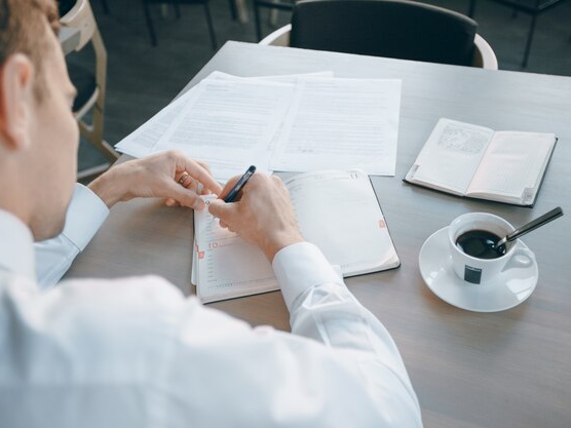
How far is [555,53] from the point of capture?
2.73 metres

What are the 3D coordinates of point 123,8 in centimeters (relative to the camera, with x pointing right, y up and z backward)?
(-113, 144, -368)

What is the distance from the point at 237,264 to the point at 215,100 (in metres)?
0.48

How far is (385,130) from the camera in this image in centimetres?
104

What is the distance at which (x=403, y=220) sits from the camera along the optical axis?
866mm

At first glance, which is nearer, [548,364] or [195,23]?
[548,364]

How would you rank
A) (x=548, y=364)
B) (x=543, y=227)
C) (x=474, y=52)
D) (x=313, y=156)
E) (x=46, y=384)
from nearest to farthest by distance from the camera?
(x=46, y=384) → (x=548, y=364) → (x=543, y=227) → (x=313, y=156) → (x=474, y=52)

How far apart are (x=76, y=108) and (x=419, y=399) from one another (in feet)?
4.90

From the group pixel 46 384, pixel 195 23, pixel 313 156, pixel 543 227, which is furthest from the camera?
pixel 195 23

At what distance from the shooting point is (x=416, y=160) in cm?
96

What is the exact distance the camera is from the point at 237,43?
134 centimetres

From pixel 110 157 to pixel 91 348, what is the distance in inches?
70.7

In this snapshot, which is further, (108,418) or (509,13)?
(509,13)

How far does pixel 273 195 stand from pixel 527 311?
0.41 m

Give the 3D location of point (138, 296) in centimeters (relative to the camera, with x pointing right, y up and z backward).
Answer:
(-12, -7, -44)

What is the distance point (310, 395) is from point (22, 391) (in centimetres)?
24

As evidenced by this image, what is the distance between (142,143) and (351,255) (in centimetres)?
52

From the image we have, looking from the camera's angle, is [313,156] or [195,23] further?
[195,23]

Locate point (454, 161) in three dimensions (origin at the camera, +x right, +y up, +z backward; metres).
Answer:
(0.31, 0.10, -0.95)

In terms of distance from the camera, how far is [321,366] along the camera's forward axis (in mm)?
512

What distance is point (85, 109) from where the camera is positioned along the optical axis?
1.75m

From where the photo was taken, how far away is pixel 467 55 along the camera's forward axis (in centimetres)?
132

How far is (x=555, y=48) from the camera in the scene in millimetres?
2771
